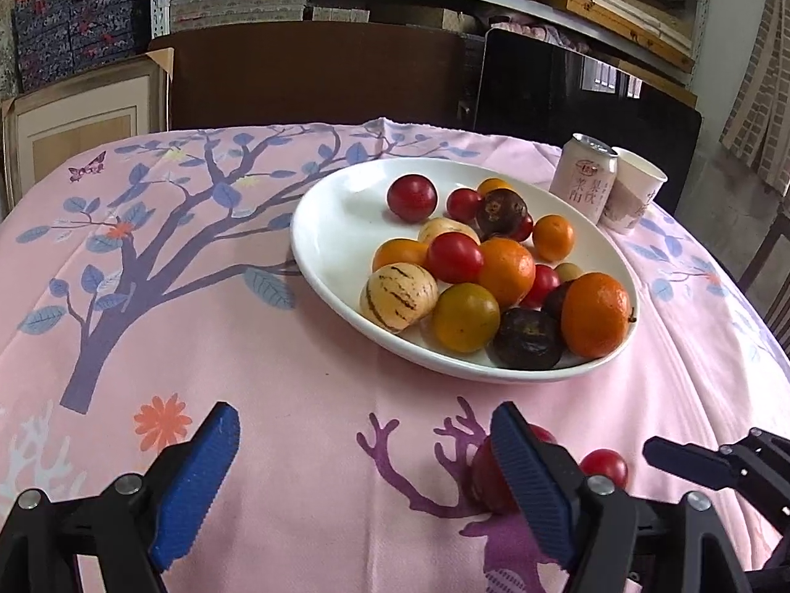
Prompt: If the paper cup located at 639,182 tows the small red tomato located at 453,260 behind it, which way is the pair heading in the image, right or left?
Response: Right.

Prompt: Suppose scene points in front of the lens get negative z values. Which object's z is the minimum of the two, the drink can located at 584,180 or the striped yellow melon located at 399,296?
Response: The drink can.

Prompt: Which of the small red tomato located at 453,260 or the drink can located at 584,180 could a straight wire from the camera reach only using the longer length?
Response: The drink can.

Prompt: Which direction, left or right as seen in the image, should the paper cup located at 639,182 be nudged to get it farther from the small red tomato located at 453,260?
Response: Right.

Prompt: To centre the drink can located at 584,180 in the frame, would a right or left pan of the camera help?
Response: Right.

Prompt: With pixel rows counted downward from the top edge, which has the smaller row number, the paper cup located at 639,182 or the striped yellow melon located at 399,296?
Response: The paper cup.

